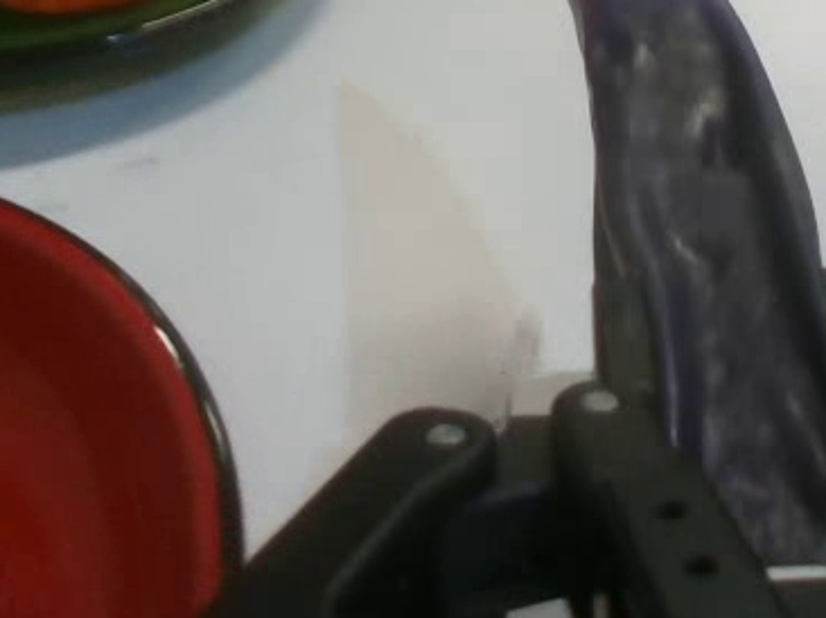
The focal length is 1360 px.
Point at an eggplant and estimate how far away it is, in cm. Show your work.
Location: (700, 258)
Endpoints: (594, 227), (805, 176)
Size in the image = √((805 − 594)² + (227 − 176)²) = 217 px
True size ≈ 2.9 cm
Distance from the camera = focal length × true size / size in the image = 1360 × 2.9 / 217 = 18.2 cm
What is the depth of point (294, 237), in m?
0.345
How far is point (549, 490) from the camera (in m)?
0.137
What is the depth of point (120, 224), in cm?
34.6
